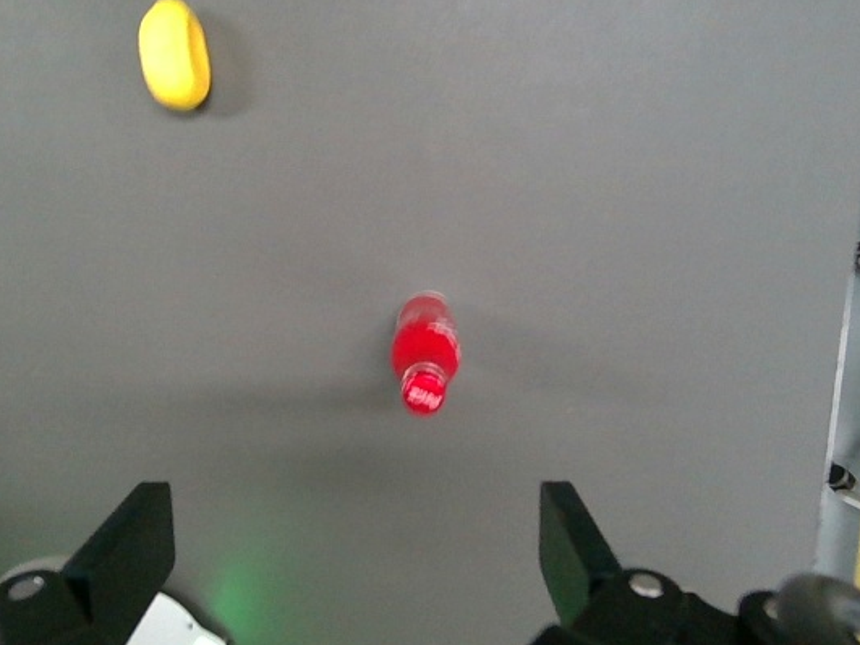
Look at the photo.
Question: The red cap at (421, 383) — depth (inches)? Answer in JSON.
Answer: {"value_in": 15.3}

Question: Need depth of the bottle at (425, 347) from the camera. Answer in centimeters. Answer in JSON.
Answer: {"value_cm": 43.1}

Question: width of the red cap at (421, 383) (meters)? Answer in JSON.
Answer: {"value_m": 0.027}

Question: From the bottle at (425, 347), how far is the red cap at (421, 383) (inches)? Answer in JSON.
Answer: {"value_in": 1.8}

